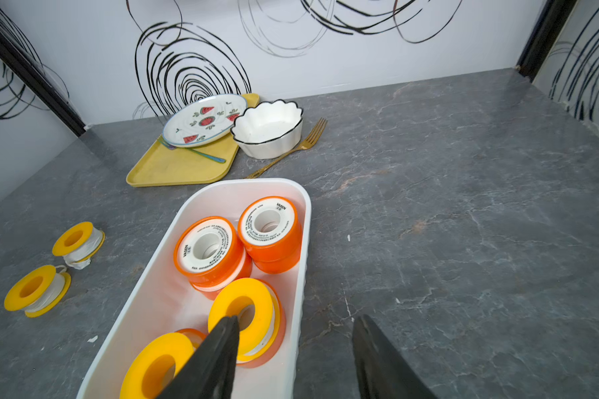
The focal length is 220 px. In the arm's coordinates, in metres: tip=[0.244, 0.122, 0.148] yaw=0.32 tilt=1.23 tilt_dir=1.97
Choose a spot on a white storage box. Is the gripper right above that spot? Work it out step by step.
White storage box: at (165, 306)
Spot straight below the gripper: (330, 377)
Error right in the image ≈ -0.169 m
Error up in the image ≈ 0.056 m
Image right, in the arm's axes = (cos(yaw), sin(yaw)) = (cos(0.32), sin(0.32)) = (0.949, 0.315)
Image up, in the arm's axes = (-sin(yaw), cos(yaw)) = (-0.315, 0.949)
Move = error right × image right + error up × image up = -0.169 × (0.949, 0.315) + 0.056 × (-0.315, 0.949) = (-0.178, 0.000) m
Target = tip + move = (0.244, 0.122) + (-0.178, 0.000) = (0.066, 0.122) m
Distance to move = √((-0.178)² + 0.000²) = 0.178 m
Lined up (within 0.02 m)? 0.178 ≥ 0.02, so no
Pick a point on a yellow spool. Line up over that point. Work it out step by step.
Yellow spool: at (169, 351)
Spot straight below the gripper: (330, 377)
Error right in the image ≈ -0.129 m
Error up in the image ≈ 0.012 m
Image right, in the arm's axes = (cos(yaw), sin(yaw)) = (cos(0.32), sin(0.32)) = (0.949, 0.315)
Image up, in the arm's axes = (-sin(yaw), cos(yaw)) = (-0.315, 0.949)
Move = error right × image right + error up × image up = -0.129 × (0.949, 0.315) + 0.012 × (-0.315, 0.949) = (-0.126, -0.029) m
Target = tip + move = (0.244, 0.122) + (-0.126, -0.029) = (0.118, 0.093) m
Distance to move = √((-0.126)² + (-0.029)²) = 0.129 m
Lined up to begin with (within 0.02 m)? 0.129 ≥ 0.02, so no
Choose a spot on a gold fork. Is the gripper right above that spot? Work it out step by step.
Gold fork: at (306, 144)
Spot straight below the gripper: (330, 377)
Error right in the image ≈ -0.011 m
Error up in the image ≈ 0.327 m
Image right, in the arm's axes = (cos(yaw), sin(yaw)) = (cos(0.32), sin(0.32)) = (0.949, 0.315)
Image up, in the arm's axes = (-sin(yaw), cos(yaw)) = (-0.315, 0.949)
Move = error right × image right + error up × image up = -0.011 × (0.949, 0.315) + 0.327 × (-0.315, 0.949) = (-0.113, 0.307) m
Target = tip + move = (0.244, 0.122) + (-0.113, 0.307) = (0.131, 0.429) m
Distance to move = √((-0.113)² + 0.307²) = 0.327 m
Lined up (within 0.02 m)? 0.327 ≥ 0.02, so no
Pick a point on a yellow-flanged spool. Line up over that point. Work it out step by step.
Yellow-flanged spool: at (80, 241)
Spot straight below the gripper: (330, 377)
Error right in the image ≈ -0.353 m
Error up in the image ≈ 0.154 m
Image right, in the arm's axes = (cos(yaw), sin(yaw)) = (cos(0.32), sin(0.32)) = (0.949, 0.315)
Image up, in the arm's axes = (-sin(yaw), cos(yaw)) = (-0.315, 0.949)
Move = error right × image right + error up × image up = -0.353 × (0.949, 0.315) + 0.154 × (-0.315, 0.949) = (-0.384, 0.035) m
Target = tip + move = (0.244, 0.122) + (-0.384, 0.035) = (-0.140, 0.157) m
Distance to move = √((-0.384)² + 0.035²) = 0.386 m
Lined up to begin with (within 0.02 m)? 0.386 ≥ 0.02, so no
